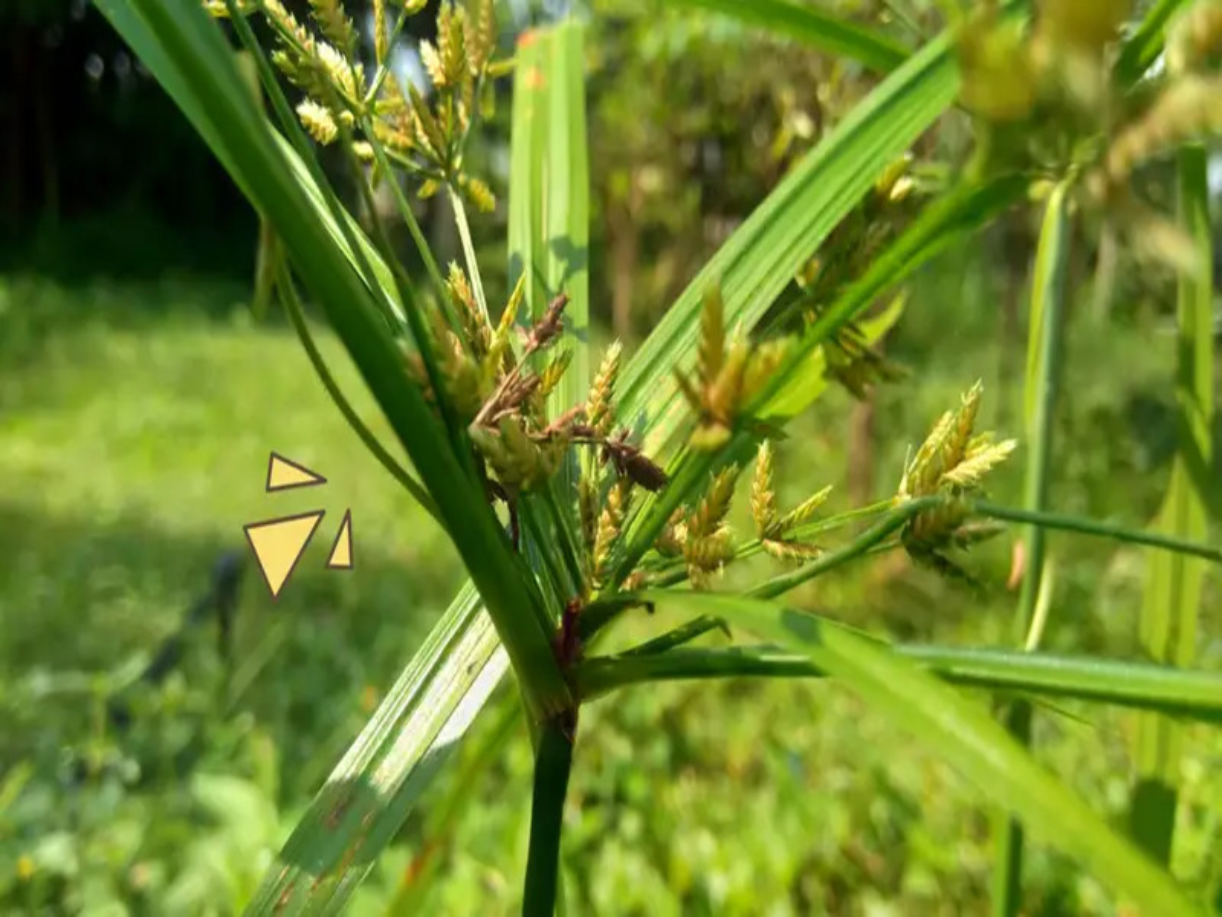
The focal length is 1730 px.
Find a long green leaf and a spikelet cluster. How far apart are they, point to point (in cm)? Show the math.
Long green leaf: pixel (787, 231), depth ~ 22.0 cm
Spikelet cluster: pixel (949, 479), depth ~ 19.1 cm
Difference in the image plane ~ 3.4 cm
Depth difference = 22.0 - 19.1 = 2.9 cm
Total distance = sqrt(difference in the image plane**2 + depth difference**2) = sqrt(3.4**2 + 2.9**2) = 4.5 cm
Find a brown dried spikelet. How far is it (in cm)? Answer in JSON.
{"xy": [604, 392], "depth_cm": 20.0}
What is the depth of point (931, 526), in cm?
18.2
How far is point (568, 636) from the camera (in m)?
0.203
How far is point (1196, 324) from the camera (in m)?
0.306
